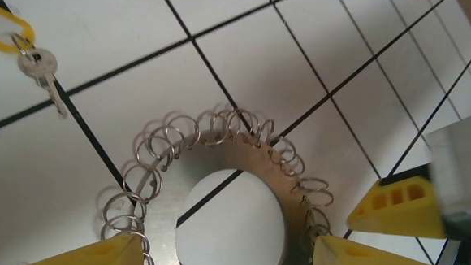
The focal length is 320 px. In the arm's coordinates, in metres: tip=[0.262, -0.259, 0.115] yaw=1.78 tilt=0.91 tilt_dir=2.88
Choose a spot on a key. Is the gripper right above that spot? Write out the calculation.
Key: pixel (45, 75)
Spot straight below the gripper: (131, 245)
Offset right in the picture ≈ -0.058 m
Offset up in the picture ≈ 0.091 m
Picture right, in the arm's axes = (cos(yaw), sin(yaw)) = (cos(1.78), sin(1.78)) = (-0.208, 0.978)
Picture up, in the arm's axes = (-sin(yaw), cos(yaw)) = (-0.978, -0.208)
Move = offset right · picture right + offset up · picture up = -0.058 · (-0.208, 0.978) + 0.091 · (-0.978, -0.208) = (-0.077, -0.076) m
Goal = tip + move = (0.262, -0.259) + (-0.077, -0.076) = (0.185, -0.335) m
Distance to move = √((-0.077)² + (-0.076)²) = 0.108 m
Lined up (within 0.02 m)? 0.108 ≥ 0.02, so no
